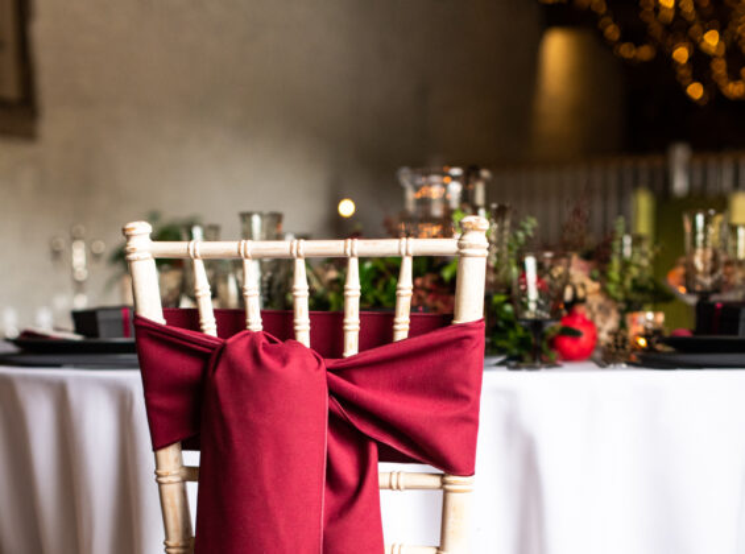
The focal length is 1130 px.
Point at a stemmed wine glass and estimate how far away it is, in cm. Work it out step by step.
Position in the image: (539, 298)
Edges: (532, 368), (545, 251)
Span in the image = √((545 - 532)² + (368 - 251)²) = 118 px
Actual span ≈ 17.2 cm
Distance from the camera = focal length · actual span / span in the image = 1130 · 17.2 / 118 = 164.7 cm
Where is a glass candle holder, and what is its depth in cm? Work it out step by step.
Position in the image: (430, 199)
Edges: (425, 236), (435, 168)
Span in the image = √((435 - 425)² + (236 - 168)²) = 69 px
Actual span ≈ 12.4 cm
Distance from the camera = focal length · actual span / span in the image = 1130 · 12.4 / 69 = 203.1 cm
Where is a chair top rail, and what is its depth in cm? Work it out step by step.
Position in the image: (307, 249)
Edges: (149, 249), (455, 247)
Span in the image = √((455 - 149)² + (249 - 247)²) = 306 px
Actual span ≈ 35.7 cm
Distance from the camera = focal length · actual span / span in the image = 1130 · 35.7 / 306 = 131.8 cm
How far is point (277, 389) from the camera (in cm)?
127.1
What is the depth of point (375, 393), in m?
1.296
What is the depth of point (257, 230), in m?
1.951
